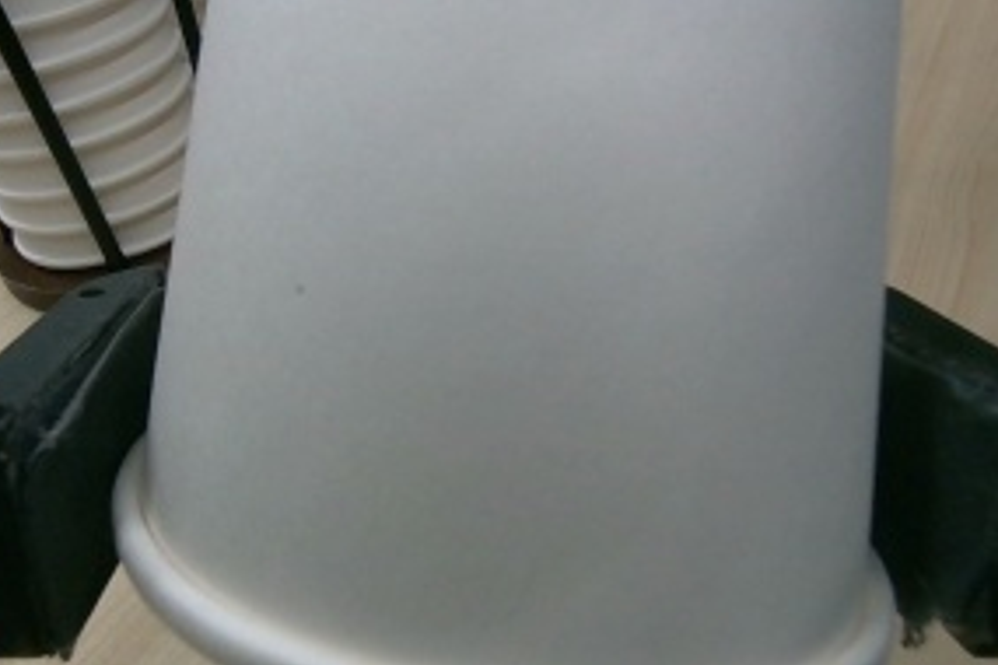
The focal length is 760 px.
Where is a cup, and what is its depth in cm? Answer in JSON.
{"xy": [527, 211], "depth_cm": 5.5}
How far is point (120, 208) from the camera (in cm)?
26.7
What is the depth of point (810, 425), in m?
0.061
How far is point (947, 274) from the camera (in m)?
0.229
